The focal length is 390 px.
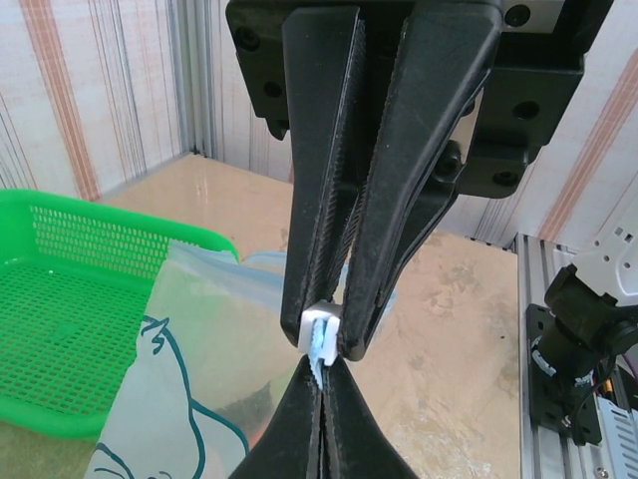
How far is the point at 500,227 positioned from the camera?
752mm

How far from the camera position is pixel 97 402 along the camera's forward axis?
0.390 meters

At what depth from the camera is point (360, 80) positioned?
9.7cm

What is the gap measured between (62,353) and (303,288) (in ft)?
1.513

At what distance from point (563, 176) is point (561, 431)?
17.05 inches

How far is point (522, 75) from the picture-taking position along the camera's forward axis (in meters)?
0.102

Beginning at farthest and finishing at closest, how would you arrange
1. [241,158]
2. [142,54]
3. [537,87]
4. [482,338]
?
[241,158] > [142,54] > [482,338] > [537,87]

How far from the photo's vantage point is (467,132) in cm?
10.9

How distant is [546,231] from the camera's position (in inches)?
28.44

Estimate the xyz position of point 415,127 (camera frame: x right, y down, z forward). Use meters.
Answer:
(0.021, -0.023, 0.082)

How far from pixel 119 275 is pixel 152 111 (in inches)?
15.99

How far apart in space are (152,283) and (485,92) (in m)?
0.504

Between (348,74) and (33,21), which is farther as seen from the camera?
(33,21)

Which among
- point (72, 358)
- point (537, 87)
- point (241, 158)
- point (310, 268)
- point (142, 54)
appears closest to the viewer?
point (310, 268)

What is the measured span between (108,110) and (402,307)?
0.605 meters

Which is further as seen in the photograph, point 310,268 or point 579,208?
point 579,208

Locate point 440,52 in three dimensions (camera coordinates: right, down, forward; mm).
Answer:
(27, -40, 83)

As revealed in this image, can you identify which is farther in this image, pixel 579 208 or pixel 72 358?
pixel 579 208

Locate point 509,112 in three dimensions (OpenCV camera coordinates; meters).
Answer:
(0.057, -0.036, 0.113)

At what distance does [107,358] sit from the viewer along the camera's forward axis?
432 mm

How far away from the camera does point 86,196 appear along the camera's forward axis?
0.698 meters

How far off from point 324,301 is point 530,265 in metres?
0.683

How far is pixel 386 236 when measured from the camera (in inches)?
3.17
